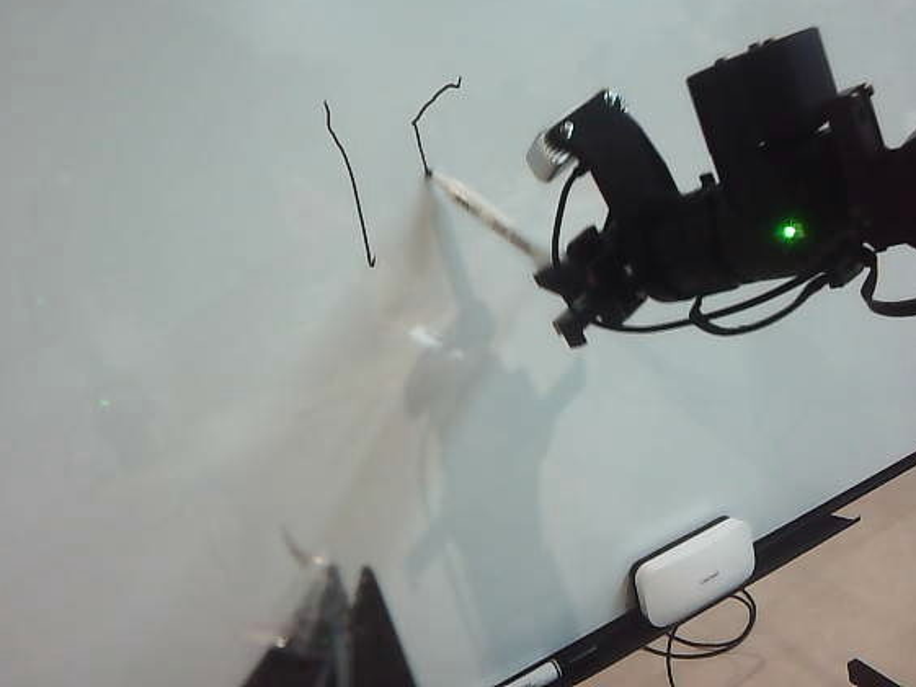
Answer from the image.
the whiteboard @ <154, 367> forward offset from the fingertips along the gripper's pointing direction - 35.0 cm
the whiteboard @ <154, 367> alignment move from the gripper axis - left by 17.2 cm and down by 20.6 cm
